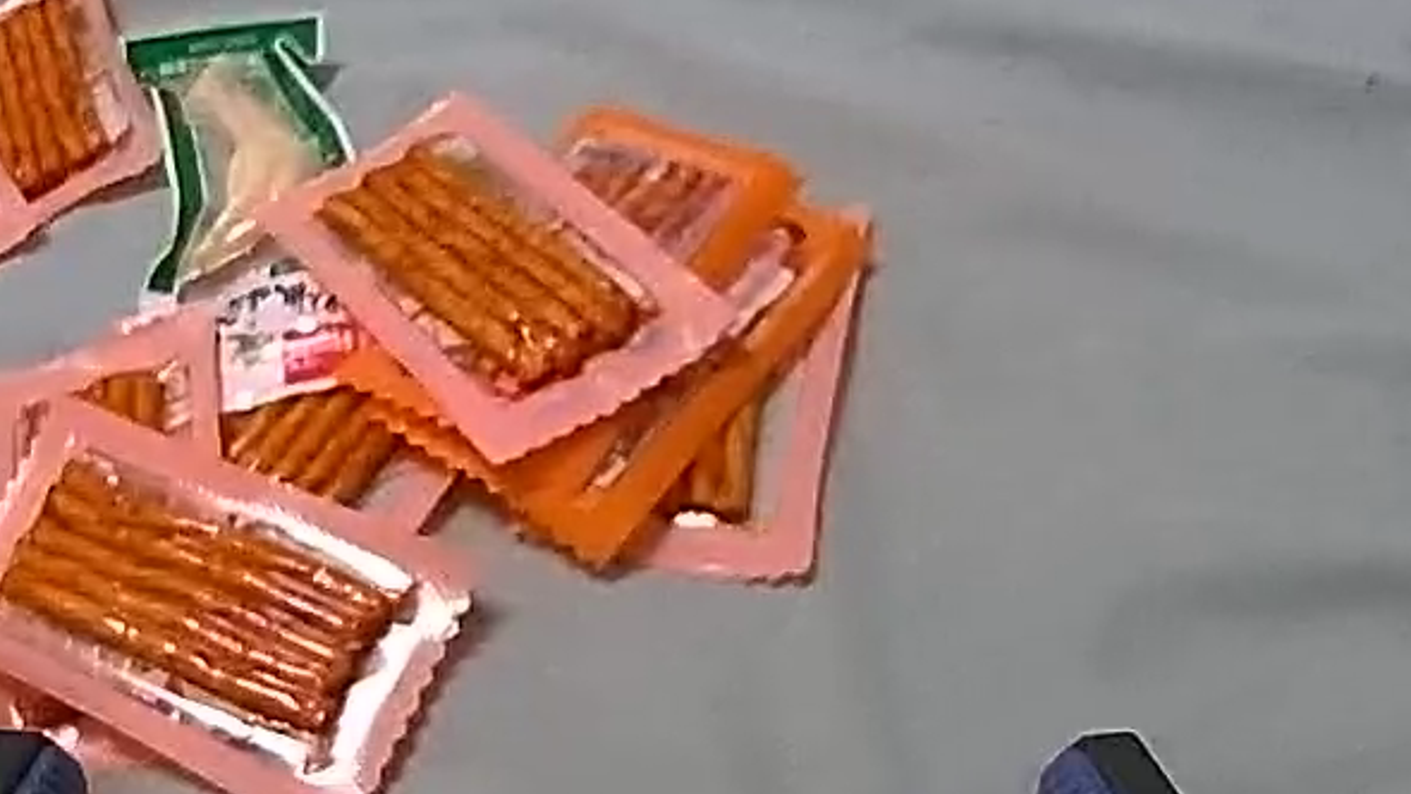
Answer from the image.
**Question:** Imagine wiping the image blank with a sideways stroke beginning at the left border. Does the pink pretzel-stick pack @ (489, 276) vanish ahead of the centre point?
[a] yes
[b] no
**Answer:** [a] yes

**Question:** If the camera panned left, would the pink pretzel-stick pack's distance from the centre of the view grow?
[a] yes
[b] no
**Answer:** [b] no

